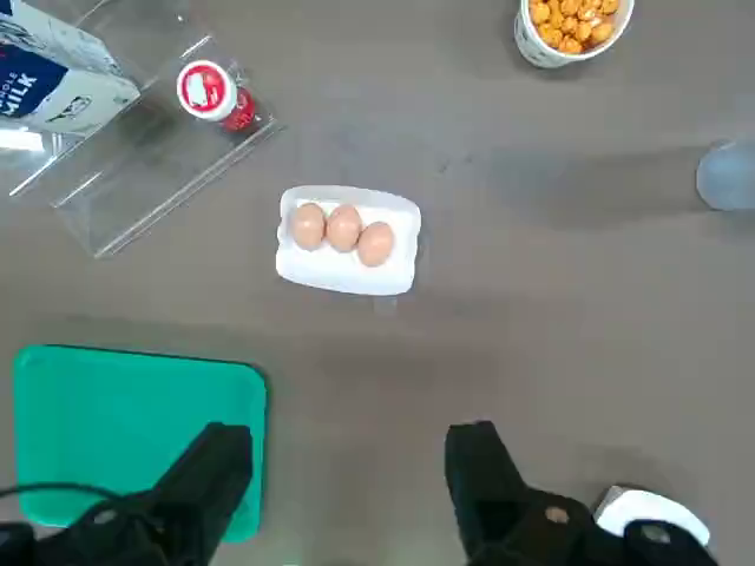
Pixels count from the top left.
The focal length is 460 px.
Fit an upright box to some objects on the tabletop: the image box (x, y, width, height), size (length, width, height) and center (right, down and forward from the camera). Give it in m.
- white plastic object: [276, 185, 145, 111], [0.173, 0.128, 0.027], [-0.036, -0.054, 0.573] m

